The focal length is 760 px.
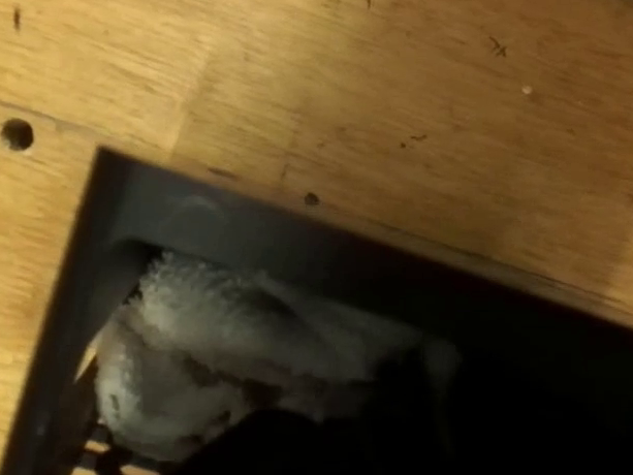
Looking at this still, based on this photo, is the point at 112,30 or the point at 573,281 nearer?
the point at 112,30

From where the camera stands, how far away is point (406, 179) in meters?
0.24

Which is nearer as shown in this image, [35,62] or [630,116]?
[35,62]

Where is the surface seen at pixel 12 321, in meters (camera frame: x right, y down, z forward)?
(-0.095, 0.026, 0.233)

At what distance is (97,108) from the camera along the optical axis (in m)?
0.23

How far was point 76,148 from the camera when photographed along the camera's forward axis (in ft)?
0.75

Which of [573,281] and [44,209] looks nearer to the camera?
[44,209]

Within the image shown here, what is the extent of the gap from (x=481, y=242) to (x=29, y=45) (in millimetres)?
152

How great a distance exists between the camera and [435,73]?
0.784 ft

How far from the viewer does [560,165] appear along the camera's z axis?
24.6 centimetres

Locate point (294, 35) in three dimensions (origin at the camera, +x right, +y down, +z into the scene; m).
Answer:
(-0.007, -0.061, 0.233)

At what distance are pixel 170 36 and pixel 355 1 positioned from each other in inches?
2.24

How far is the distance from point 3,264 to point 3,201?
19 mm

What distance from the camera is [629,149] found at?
248 mm

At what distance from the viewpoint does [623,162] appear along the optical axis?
0.25 metres

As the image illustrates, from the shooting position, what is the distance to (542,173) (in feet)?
0.81

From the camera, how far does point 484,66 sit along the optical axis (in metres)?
0.24

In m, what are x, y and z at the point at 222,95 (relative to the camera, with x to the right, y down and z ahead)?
(-0.029, -0.043, 0.233)

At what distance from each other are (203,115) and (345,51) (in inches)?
1.87

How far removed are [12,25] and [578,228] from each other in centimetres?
18.6
